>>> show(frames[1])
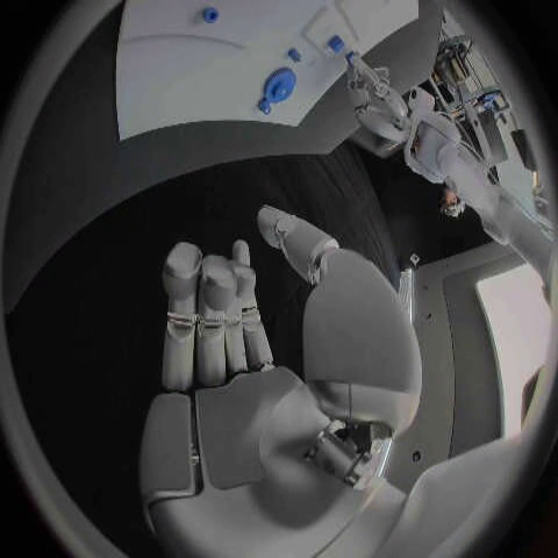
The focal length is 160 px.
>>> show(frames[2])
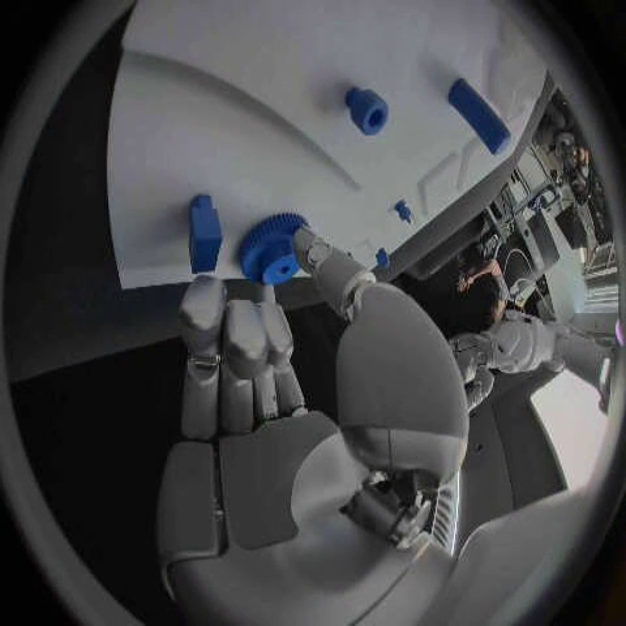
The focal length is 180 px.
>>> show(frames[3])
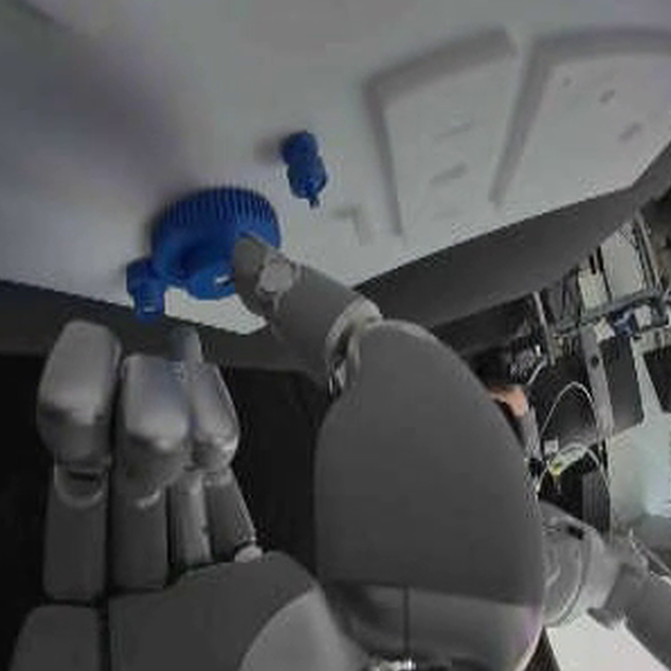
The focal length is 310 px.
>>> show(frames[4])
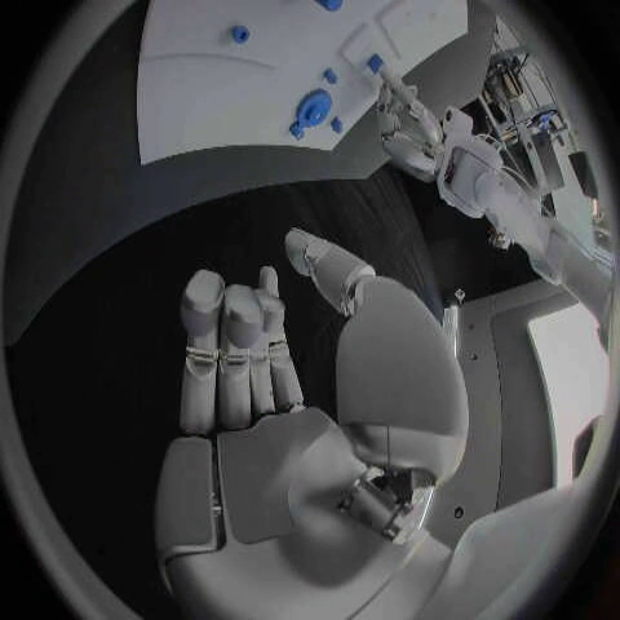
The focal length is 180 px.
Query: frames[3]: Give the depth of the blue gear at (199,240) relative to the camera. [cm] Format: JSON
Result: {"value_cm": 11.3}
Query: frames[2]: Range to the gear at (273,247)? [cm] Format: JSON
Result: {"value_cm": 11.5}
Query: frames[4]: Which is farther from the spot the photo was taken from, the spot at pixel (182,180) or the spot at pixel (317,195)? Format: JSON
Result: {"value": "spot at pixel (317,195)"}
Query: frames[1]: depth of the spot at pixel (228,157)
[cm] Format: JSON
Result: {"value_cm": 30.6}
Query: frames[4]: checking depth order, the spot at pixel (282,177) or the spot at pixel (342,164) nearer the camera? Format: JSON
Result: {"value": "spot at pixel (282,177)"}
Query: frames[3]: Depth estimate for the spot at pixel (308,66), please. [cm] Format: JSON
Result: {"value_cm": 7.7}
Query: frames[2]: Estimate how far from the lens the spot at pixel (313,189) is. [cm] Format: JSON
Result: {"value_cm": 10.6}
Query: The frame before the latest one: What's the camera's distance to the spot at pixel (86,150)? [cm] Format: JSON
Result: {"value_cm": 6.5}
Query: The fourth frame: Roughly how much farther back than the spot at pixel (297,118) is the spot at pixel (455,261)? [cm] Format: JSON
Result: {"value_cm": 231.9}
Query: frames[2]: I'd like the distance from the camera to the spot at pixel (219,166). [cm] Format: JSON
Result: {"value_cm": 6.5}
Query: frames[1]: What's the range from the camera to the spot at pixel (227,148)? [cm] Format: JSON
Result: {"value_cm": 27.4}
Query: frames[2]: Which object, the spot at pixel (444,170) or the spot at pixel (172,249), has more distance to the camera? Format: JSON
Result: {"value": "spot at pixel (444,170)"}
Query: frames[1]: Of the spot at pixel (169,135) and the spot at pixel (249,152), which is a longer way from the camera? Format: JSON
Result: {"value": "spot at pixel (249,152)"}
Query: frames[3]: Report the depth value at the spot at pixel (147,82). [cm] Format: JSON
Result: {"value_cm": 6.0}
